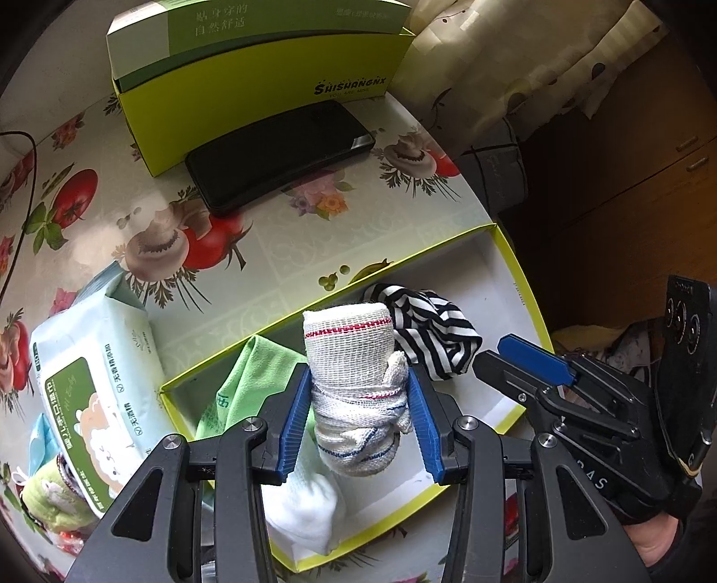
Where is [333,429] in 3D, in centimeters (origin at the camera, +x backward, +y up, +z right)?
(-10.1, -5.1, -0.9)

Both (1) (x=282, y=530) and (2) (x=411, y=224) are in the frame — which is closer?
(1) (x=282, y=530)

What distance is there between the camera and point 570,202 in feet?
1.917

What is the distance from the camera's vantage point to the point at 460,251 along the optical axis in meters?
0.235

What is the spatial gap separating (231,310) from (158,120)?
0.155 m

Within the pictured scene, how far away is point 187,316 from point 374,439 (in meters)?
0.147

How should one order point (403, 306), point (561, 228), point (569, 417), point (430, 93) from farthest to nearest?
point (561, 228), point (430, 93), point (403, 306), point (569, 417)

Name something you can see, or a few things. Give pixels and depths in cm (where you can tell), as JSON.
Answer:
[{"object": "black phone", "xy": [278, 153], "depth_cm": 20.0}, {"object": "table", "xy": [278, 251], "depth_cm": 19.3}, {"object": "lime-green box", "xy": [251, 108], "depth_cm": 18.2}, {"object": "black cable", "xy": [31, 189]}]

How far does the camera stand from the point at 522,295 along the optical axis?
0.222 meters

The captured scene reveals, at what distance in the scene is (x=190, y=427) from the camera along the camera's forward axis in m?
0.133

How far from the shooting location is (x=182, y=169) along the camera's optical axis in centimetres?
18.3

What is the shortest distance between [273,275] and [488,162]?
54.3 cm

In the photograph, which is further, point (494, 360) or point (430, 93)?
point (430, 93)

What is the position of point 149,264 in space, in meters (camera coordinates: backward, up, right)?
(-0.161, 0.027, -0.154)

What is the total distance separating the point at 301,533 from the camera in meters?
0.101

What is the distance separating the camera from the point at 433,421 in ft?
0.264

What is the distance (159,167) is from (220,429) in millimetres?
211

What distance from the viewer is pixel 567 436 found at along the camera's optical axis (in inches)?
3.11
